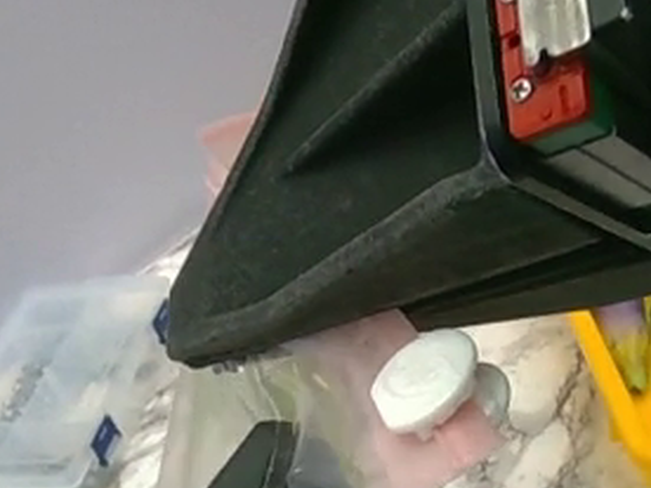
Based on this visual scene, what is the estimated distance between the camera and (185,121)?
820mm

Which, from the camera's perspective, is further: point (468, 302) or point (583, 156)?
point (468, 302)

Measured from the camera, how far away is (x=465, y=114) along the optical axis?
0.379 feet

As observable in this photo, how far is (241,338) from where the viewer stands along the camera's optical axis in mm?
139

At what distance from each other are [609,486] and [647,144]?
458 mm

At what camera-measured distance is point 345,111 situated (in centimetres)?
12.6

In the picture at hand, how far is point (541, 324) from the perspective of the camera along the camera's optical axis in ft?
2.05

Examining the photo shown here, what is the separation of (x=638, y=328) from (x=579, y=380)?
48 millimetres

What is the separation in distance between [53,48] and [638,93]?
2.246 ft

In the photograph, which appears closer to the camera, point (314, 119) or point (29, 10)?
point (314, 119)

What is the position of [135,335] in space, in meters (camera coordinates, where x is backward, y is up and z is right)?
(-0.675, -0.068, -0.139)

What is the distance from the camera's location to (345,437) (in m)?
0.13

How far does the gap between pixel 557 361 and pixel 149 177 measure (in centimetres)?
39.2

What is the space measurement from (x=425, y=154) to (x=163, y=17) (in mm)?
697

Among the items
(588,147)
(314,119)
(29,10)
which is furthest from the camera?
(29,10)

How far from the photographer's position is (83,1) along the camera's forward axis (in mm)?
724

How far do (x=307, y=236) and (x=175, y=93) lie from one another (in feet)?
2.28

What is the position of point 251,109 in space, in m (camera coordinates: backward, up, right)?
(-0.869, 0.121, -0.068)

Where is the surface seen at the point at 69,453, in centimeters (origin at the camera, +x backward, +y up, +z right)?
(-58.7, -13.6, -16.6)

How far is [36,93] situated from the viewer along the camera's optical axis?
28.13 inches

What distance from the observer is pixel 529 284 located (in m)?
0.12

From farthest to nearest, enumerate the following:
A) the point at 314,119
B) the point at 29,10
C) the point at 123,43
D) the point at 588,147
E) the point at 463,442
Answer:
the point at 123,43
the point at 29,10
the point at 314,119
the point at 463,442
the point at 588,147
